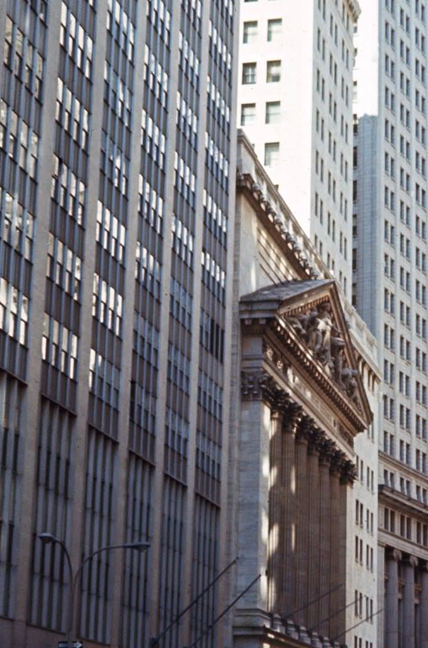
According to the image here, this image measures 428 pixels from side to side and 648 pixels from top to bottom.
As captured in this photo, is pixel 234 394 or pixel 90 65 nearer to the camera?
pixel 90 65

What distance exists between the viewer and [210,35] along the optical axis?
77487mm

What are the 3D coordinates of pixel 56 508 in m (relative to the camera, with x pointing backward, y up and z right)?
(-53.37, -6.49, -5.52)

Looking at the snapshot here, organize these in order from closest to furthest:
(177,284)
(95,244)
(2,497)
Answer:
(2,497)
(95,244)
(177,284)

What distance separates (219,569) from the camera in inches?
2944

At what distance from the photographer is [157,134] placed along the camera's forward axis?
222ft

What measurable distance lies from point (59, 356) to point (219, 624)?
25.3 meters

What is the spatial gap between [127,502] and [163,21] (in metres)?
22.5

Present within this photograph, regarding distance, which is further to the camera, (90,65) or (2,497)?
(90,65)

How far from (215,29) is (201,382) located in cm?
1890

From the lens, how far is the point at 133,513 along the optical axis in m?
62.0

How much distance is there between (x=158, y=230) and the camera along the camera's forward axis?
66.8 metres

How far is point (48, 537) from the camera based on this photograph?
4703 cm

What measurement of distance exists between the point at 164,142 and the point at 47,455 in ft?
67.2

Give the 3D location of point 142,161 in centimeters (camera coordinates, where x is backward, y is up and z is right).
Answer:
(-6533, 697, -306)

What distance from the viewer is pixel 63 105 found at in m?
56.2

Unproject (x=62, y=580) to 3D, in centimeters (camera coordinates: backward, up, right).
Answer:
(-5340, -901, -534)

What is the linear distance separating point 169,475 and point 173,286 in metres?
8.62

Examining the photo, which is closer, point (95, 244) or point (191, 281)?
point (95, 244)

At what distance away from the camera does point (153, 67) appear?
2656 inches

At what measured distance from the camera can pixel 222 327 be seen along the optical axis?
7746 cm

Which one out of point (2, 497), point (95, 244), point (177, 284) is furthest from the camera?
point (177, 284)

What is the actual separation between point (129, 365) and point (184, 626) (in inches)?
546
